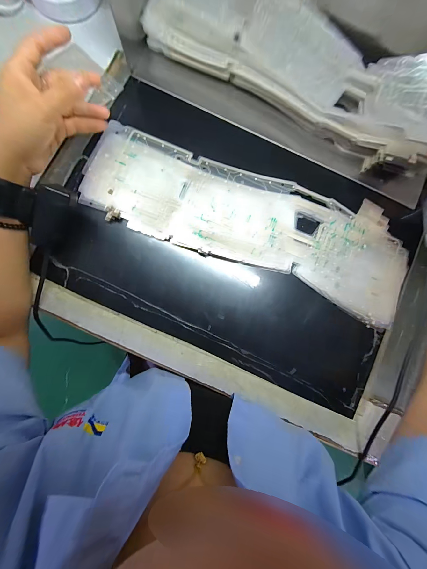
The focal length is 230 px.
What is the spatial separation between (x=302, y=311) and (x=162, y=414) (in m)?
0.22

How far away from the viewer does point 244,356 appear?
31.9cm

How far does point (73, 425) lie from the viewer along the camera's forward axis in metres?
0.20

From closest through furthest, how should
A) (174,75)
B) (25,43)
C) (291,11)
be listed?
(25,43)
(291,11)
(174,75)

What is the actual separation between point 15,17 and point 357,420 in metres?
0.74

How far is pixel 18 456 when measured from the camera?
162mm

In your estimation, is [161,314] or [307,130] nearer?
[161,314]

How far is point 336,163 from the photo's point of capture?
0.37 meters

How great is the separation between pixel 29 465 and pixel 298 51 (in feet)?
1.67

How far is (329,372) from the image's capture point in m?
0.33

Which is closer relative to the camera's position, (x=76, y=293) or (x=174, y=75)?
(x=76, y=293)

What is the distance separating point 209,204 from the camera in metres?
0.32

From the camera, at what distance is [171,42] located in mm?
322

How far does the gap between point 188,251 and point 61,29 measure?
0.26 meters

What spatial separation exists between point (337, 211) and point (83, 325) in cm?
38.5

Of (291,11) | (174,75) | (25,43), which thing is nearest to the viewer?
(25,43)

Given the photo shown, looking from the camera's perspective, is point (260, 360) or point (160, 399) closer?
point (160, 399)

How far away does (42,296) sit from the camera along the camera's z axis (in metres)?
0.30

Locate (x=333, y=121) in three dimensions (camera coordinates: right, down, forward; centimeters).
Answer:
(16.5, -22.4, 32.1)

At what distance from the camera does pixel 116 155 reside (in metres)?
0.32

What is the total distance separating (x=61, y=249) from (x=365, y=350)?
0.43m

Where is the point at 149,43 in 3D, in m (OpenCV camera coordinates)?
(-0.091, -0.343, 0.333)

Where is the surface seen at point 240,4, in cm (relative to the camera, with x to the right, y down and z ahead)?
(3.3, -34.3, 28.7)
